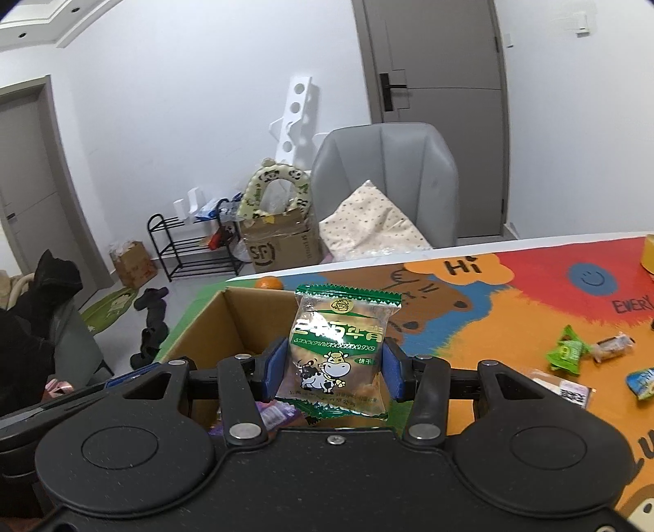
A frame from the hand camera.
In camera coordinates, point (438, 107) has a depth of 1.56 meters.
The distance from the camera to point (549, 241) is 0.46 meters.
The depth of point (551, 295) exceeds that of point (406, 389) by 0.25 meters.
